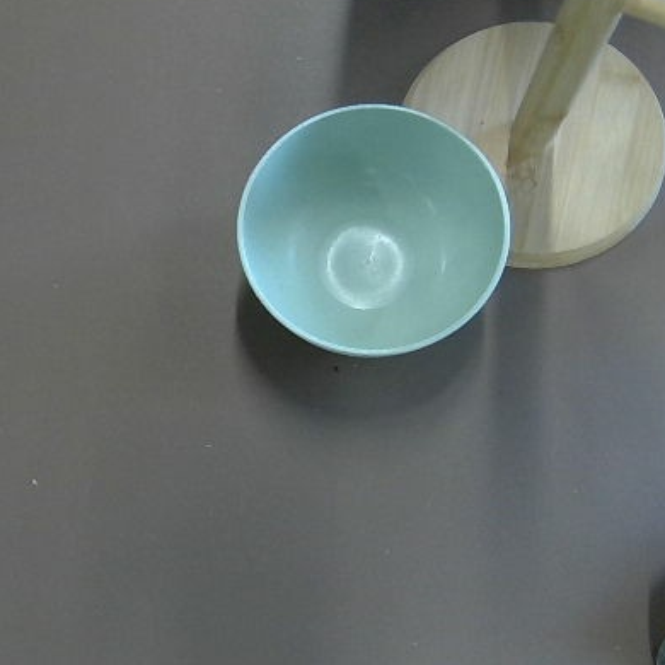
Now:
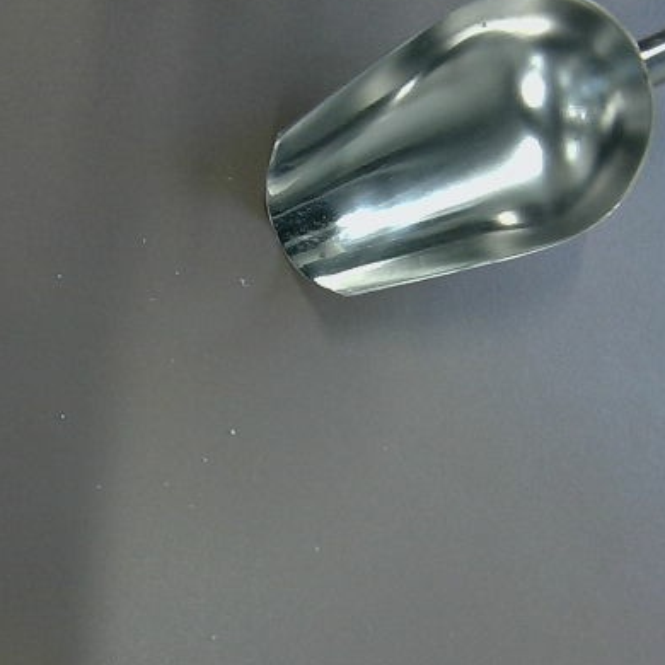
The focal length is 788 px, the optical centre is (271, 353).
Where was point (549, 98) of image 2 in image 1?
out of view
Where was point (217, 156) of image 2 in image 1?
[606, 629]
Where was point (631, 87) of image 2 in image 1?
out of view
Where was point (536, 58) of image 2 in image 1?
out of view
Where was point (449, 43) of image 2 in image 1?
out of view
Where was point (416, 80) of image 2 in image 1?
out of view
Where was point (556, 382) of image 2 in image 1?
out of view
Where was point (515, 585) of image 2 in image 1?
out of view
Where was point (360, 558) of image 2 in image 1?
out of view
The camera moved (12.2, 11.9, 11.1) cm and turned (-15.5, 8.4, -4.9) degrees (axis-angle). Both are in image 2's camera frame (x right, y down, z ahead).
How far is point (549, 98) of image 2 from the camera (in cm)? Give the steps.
Match in image 1: out of view, so can't triangulate
Estimated depth ≈ 30.6 cm
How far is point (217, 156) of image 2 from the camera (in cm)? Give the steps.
Match in image 1: (606, 629)
Lens distortion: small
Without the rotation = (606, 629) rotated by (15.5, -8.4, 4.9) degrees = (448, 418)
Parallax in y = 418 − 156 = 262 px
Pixels from centre = 418 − 353 = 65 px
Depth = (focal length × move down − pixels from centre × move ahead) ÷ parallax = (788 × 11.9 − 65 × 11.1) ÷ 262 = (9377.2 − 721.5) ÷ 262 = 8655.7 ÷ 262 = 33.0 cm
